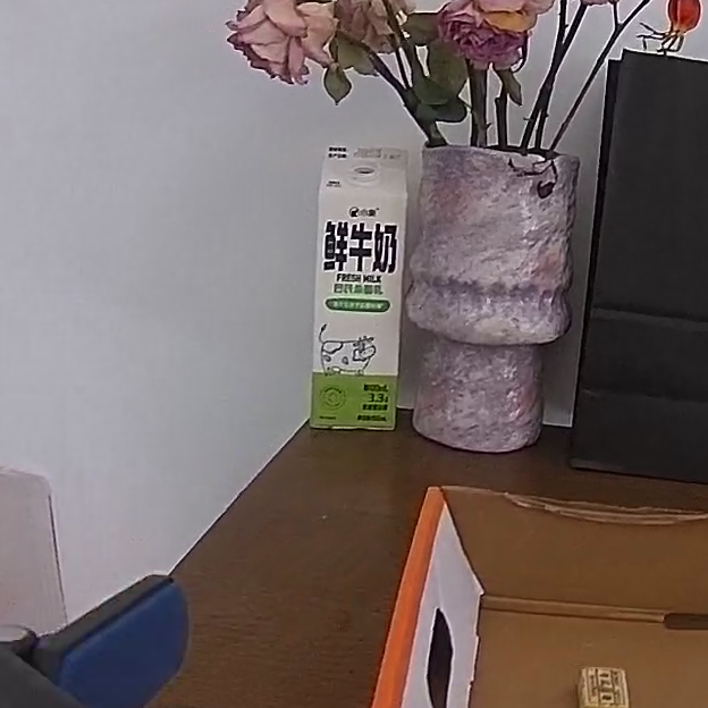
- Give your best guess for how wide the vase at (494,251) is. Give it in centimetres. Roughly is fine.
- Probably around 13cm.
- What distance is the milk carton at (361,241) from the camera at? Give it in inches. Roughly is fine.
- 26in or so.
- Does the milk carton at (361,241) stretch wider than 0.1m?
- no
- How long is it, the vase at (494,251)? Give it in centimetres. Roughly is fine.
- I make the vase at (494,251) about 24cm.
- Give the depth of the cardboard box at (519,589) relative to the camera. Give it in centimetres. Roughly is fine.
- It's roughly 46cm from the lens.
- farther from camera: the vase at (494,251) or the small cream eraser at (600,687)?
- Probably the vase.
